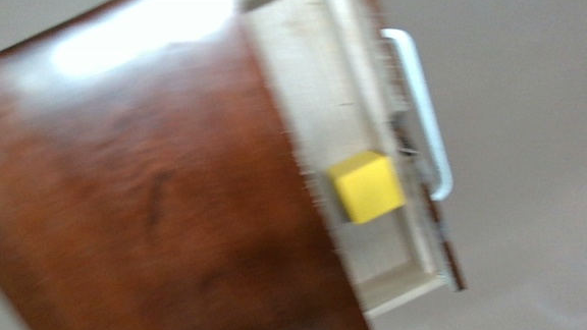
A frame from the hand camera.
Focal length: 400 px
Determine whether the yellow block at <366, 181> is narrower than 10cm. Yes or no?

yes

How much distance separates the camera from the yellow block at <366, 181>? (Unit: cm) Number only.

35.5

